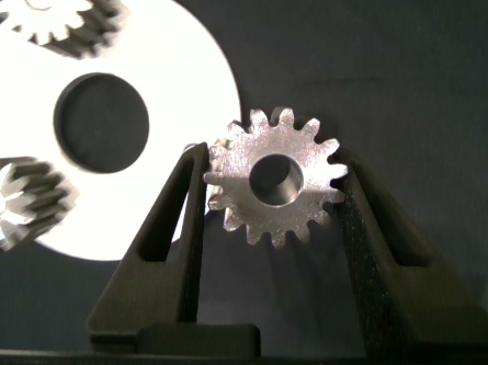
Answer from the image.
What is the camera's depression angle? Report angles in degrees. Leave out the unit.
83
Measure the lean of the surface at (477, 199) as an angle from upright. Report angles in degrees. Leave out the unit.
90
